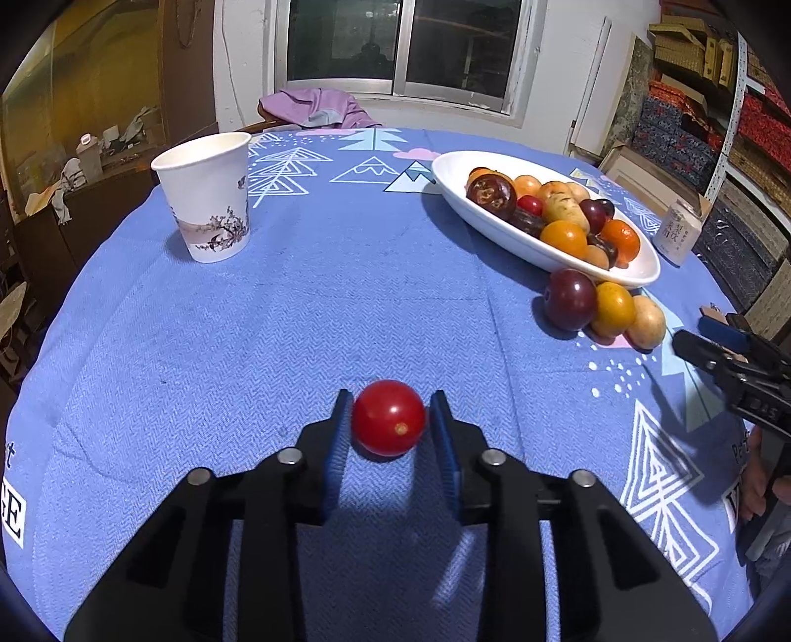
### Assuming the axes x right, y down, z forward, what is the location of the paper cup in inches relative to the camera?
[-4.5, -3.2, 6.1]

